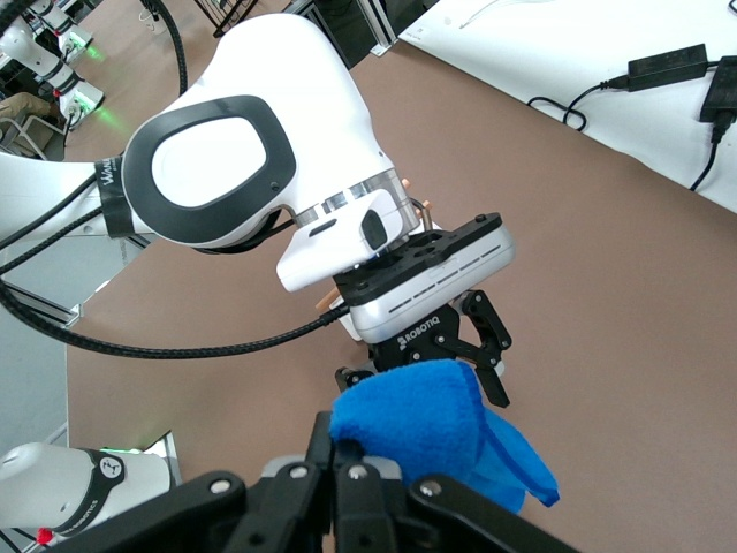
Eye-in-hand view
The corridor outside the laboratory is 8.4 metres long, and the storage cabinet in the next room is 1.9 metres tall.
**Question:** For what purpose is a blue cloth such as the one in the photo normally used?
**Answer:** It is normally used for wiping or drying surfaces.

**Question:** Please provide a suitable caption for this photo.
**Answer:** A white robotic arm with a black gripper is positioned at a blue cloth above a brown work surface.

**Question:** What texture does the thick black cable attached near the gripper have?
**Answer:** The cable has a braided, woven texture.

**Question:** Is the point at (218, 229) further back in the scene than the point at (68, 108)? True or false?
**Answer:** False

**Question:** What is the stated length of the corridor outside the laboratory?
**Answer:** The corridor is stated to be 8.4 metres long.

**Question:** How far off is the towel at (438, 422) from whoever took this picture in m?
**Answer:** 0.148 metres

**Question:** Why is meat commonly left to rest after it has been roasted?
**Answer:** Resting allows the juices to redistribute, so that the meat remains moist when it is carved.

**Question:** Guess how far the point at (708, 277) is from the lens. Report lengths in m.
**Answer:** 0.564 metres

